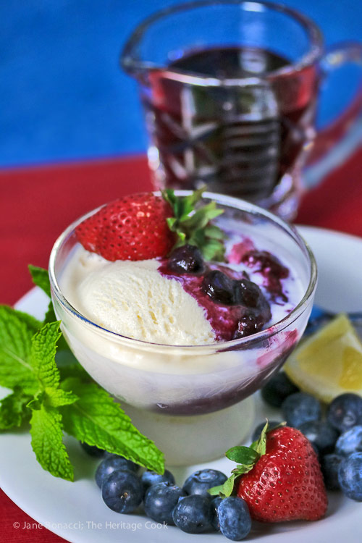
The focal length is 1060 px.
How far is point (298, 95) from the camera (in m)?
0.50
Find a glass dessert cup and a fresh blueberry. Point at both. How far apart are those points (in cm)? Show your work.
Glass dessert cup: at (192, 375), depth ≈ 34.2 cm
Fresh blueberry: at (122, 491), depth ≈ 34.9 cm
Gap in the image plane ≈ 4.5 cm
Depth gap = 34.9 - 34.2 = 0.7 cm
Straight-line distance = √(gap in the image plane² + depth gap²) = √(4.5² + 0.7²) = 4.6 cm
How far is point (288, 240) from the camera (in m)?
0.40
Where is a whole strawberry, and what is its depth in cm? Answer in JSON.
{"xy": [152, 226], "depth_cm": 38.0}
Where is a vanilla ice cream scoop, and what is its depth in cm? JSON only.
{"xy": [134, 300], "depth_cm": 35.6}
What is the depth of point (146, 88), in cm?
50.4
